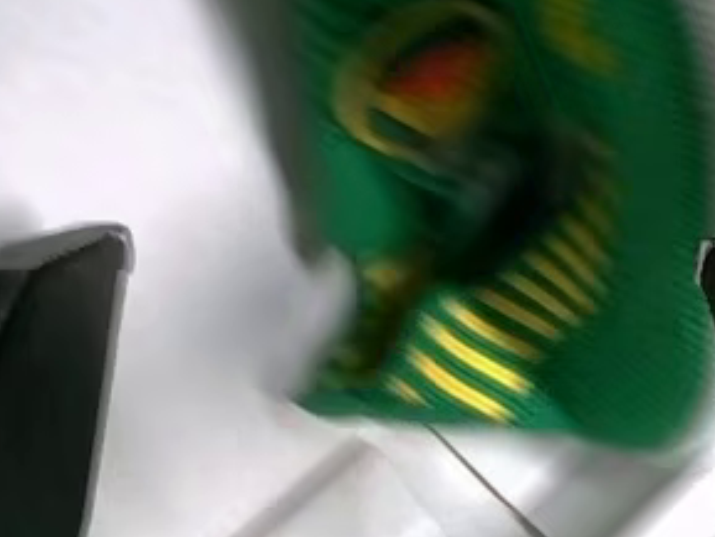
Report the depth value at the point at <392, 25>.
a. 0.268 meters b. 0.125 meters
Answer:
b
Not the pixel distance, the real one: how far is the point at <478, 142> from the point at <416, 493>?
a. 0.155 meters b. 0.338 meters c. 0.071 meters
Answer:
c
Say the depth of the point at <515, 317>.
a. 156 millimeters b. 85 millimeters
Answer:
a
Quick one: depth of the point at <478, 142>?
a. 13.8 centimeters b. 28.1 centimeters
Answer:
a
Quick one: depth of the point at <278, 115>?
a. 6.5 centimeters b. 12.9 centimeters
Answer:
b
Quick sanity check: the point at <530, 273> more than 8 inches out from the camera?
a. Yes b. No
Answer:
b
